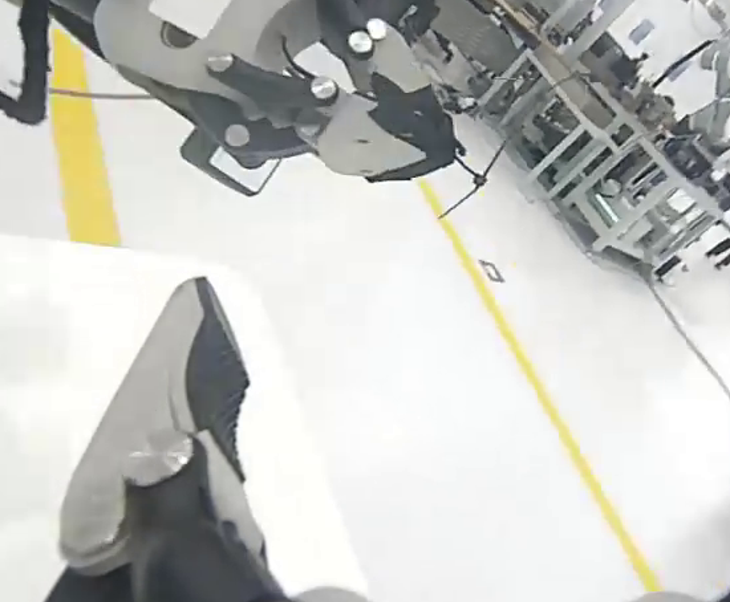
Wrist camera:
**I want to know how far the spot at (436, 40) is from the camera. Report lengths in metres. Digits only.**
4.52

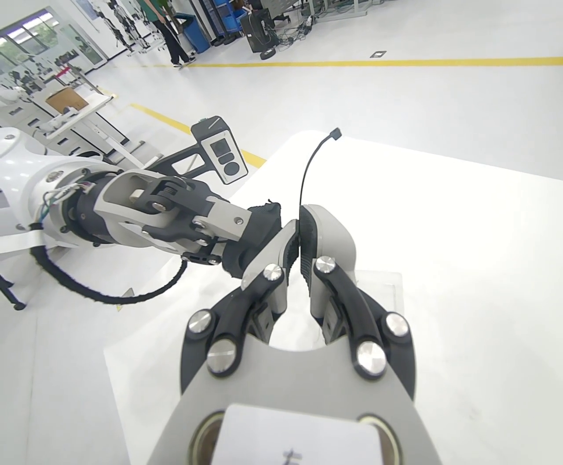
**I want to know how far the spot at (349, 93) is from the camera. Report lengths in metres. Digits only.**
1.82

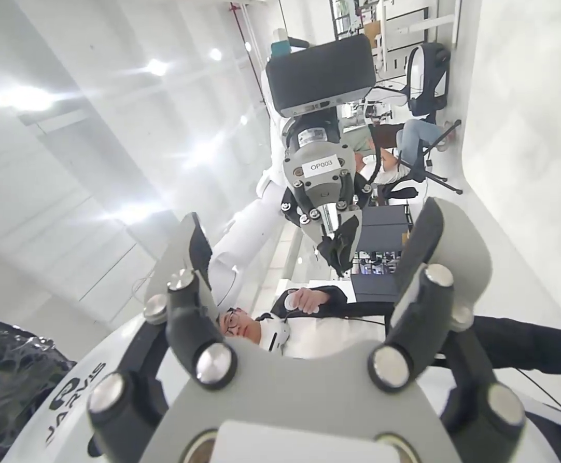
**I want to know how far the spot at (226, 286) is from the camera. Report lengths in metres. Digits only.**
0.57

